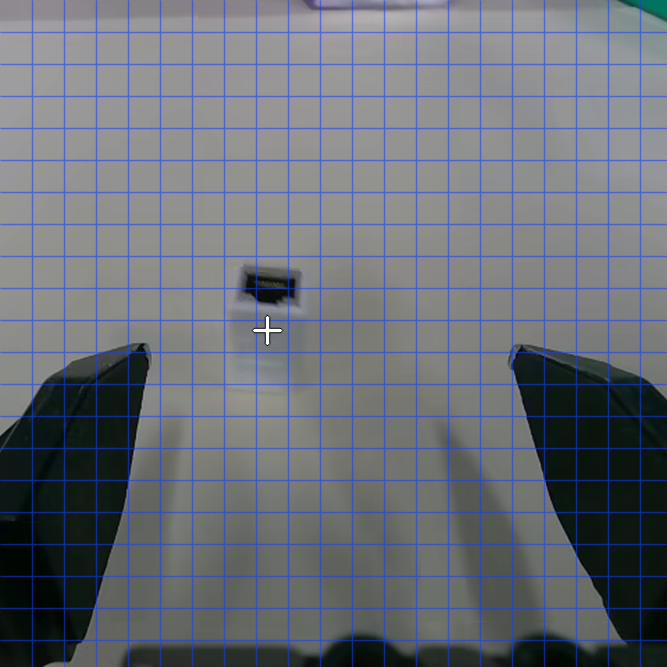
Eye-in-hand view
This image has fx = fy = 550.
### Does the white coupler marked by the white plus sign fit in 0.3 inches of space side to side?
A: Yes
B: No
B

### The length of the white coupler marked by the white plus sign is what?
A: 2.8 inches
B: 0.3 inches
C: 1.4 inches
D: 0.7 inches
C

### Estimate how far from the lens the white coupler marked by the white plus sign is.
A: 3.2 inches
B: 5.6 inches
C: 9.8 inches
B

